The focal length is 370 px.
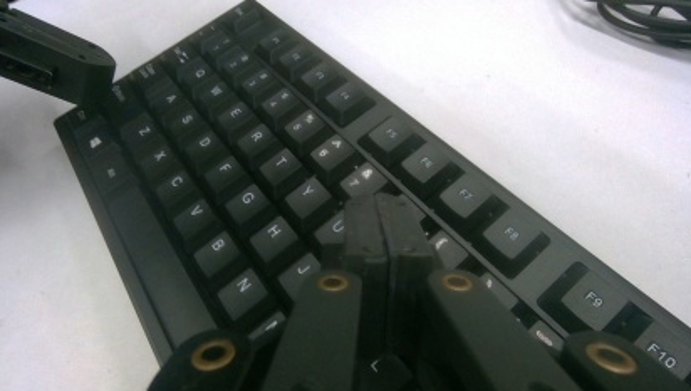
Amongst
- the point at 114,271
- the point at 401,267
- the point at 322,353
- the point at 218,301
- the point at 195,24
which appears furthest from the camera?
the point at 195,24

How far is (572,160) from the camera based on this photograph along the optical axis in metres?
0.153

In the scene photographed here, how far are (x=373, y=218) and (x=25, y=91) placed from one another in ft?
0.848

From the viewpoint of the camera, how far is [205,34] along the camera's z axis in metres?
0.197

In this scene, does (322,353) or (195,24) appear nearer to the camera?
(322,353)

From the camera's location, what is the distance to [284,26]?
19.3cm

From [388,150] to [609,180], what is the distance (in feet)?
0.298

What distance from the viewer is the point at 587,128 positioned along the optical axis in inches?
6.30

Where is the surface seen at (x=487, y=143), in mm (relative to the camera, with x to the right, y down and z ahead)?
(63, -23, 163)

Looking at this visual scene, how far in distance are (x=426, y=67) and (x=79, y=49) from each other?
0.539ft

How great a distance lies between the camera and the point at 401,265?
2.92 inches

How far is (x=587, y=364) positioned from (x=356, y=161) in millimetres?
102

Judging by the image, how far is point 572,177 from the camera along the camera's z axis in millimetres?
149

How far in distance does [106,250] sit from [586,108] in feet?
0.738

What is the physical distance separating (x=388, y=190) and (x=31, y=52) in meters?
0.156

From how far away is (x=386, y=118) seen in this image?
150mm

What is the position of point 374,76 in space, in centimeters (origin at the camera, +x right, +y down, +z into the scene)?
(1.6, -6.3, 19.4)

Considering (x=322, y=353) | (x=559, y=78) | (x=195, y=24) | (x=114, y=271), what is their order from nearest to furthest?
(x=322, y=353), (x=114, y=271), (x=559, y=78), (x=195, y=24)

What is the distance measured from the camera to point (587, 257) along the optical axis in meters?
0.112

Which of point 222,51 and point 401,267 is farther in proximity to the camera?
point 222,51

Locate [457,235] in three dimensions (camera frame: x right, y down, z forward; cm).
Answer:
(3.7, 1.3, 12.1)

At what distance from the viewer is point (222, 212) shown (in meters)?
0.141

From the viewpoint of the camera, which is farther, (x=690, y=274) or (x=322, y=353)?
(x=690, y=274)
